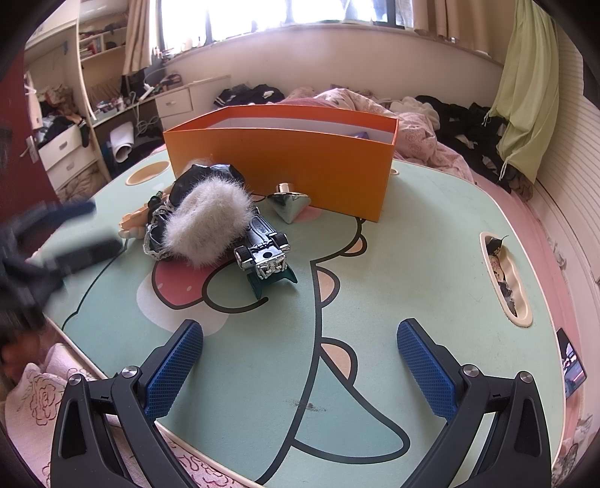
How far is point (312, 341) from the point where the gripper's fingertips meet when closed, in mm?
20

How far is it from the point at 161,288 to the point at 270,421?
107 millimetres

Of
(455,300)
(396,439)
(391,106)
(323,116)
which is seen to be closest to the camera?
(396,439)

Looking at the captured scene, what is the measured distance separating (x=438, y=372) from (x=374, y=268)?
0.087 metres

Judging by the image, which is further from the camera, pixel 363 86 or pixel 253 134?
pixel 363 86

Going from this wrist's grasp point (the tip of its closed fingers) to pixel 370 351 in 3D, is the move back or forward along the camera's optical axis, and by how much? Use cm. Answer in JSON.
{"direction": "back", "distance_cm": 2.4}

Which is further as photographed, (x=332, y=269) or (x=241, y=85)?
(x=241, y=85)

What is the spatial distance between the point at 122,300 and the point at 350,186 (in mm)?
187

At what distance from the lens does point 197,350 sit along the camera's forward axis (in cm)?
9.9

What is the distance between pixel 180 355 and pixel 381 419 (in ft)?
0.302

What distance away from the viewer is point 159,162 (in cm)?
30.7

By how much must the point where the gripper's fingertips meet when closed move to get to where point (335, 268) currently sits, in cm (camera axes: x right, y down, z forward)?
(2.1, -2.7, 1.6)

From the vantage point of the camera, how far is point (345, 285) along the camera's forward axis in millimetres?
136

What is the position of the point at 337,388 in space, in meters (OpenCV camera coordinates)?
(0.017, 0.061, 0.092)

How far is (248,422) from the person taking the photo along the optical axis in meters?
0.080

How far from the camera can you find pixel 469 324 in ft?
0.362

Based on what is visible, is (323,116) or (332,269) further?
(323,116)

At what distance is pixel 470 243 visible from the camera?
0.162m

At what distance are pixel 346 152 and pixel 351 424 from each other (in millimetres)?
160

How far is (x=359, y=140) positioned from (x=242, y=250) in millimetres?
104

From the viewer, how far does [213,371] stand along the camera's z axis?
0.098 m

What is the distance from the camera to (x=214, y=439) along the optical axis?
2.88 inches

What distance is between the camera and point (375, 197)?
0.532ft

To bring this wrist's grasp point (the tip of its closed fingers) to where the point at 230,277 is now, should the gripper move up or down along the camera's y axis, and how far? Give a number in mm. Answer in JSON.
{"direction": "up", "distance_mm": 22}

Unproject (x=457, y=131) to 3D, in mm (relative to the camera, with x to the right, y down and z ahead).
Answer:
(760, -594, 810)

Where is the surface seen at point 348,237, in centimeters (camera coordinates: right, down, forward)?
(3.5, -1.2, 16.7)

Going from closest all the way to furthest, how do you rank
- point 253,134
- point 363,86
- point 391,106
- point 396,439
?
1. point 396,439
2. point 253,134
3. point 391,106
4. point 363,86
